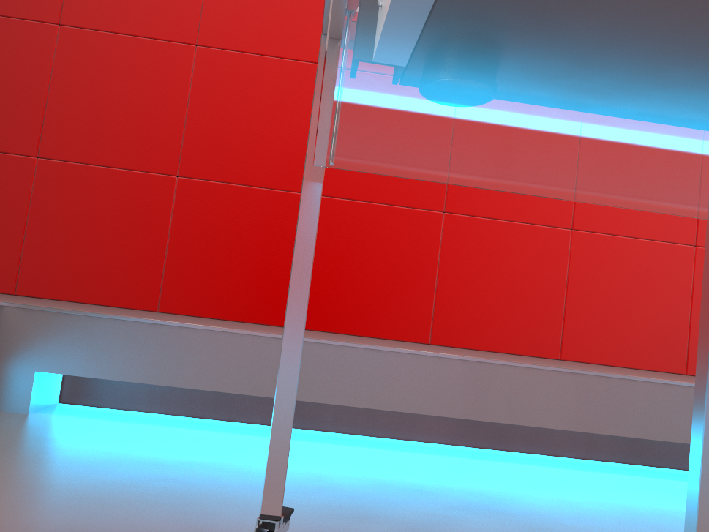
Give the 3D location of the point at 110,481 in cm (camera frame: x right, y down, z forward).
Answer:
(-40, 35, 106)

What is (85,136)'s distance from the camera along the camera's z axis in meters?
2.35

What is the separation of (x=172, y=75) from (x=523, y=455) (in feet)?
5.84

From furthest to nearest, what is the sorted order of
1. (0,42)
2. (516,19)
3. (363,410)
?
1. (0,42)
2. (363,410)
3. (516,19)

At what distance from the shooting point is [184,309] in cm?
234

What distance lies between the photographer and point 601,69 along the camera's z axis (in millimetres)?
387

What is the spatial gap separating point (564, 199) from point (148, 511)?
2.35 feet

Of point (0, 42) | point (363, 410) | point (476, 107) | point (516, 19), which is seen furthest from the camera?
point (0, 42)

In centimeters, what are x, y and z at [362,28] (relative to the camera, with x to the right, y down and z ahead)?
(0, -14, 37)

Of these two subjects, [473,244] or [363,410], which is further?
[473,244]

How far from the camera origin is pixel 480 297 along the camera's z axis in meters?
2.44

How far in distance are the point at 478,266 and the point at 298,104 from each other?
91cm

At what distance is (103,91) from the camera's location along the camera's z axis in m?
2.37

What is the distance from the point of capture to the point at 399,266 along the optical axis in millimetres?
2420

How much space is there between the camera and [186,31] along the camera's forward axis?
241 cm

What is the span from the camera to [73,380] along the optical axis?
171cm

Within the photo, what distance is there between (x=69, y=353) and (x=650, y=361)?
2042 millimetres

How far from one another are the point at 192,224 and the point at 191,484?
140 centimetres

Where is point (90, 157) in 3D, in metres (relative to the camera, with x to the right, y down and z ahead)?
(-0.96, -0.39, 2.35)

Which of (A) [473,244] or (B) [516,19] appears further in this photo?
(A) [473,244]

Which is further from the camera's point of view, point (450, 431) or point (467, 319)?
point (467, 319)

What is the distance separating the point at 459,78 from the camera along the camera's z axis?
1.40 ft

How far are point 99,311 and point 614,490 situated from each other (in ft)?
4.42
